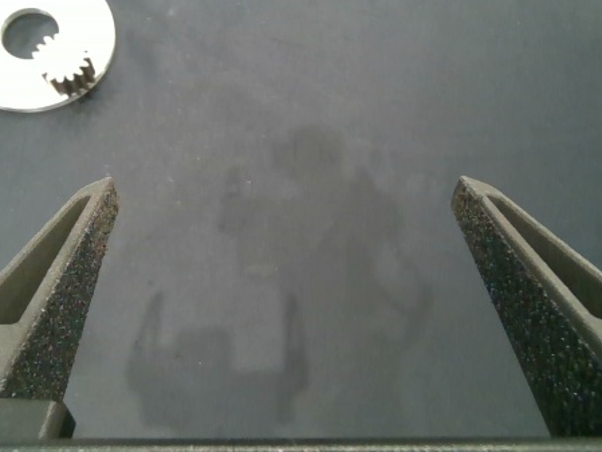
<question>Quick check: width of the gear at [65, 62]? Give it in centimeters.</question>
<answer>3.8 centimeters</answer>
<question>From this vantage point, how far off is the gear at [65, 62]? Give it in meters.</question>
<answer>0.339 meters</answer>
